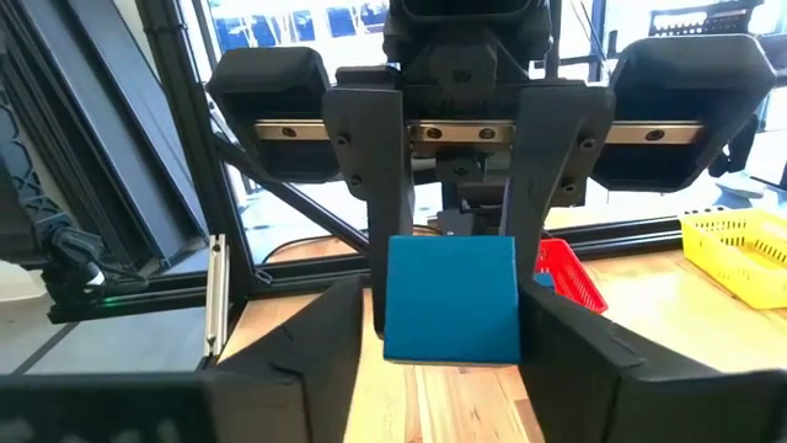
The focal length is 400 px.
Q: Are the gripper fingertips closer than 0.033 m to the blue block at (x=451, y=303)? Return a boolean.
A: True
